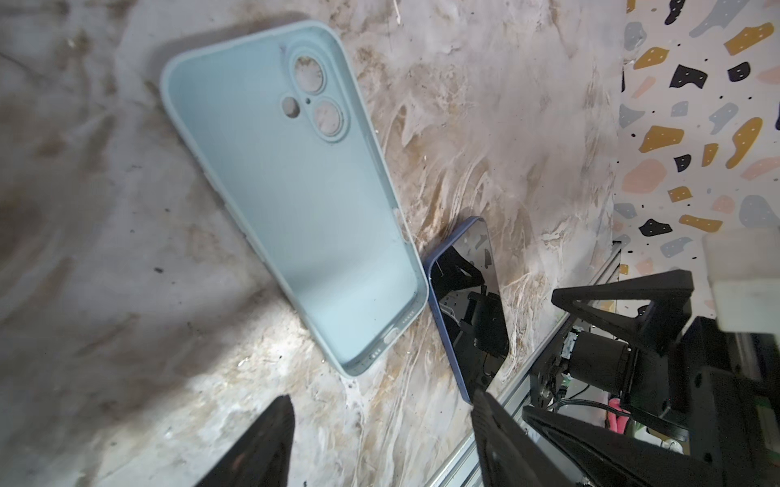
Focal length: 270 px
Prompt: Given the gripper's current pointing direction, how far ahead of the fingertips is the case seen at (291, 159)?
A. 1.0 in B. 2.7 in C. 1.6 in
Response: B. 2.7 in

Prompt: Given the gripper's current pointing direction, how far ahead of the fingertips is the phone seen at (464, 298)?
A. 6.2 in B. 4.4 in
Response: B. 4.4 in

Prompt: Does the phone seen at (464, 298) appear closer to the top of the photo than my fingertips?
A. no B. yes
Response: B. yes

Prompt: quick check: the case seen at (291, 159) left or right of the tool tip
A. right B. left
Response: B. left

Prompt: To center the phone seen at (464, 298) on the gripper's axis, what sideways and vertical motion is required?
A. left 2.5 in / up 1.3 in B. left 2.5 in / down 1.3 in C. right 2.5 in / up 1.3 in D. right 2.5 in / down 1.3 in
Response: D. right 2.5 in / down 1.3 in

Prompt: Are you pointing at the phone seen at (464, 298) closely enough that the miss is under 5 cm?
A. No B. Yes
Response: A. No

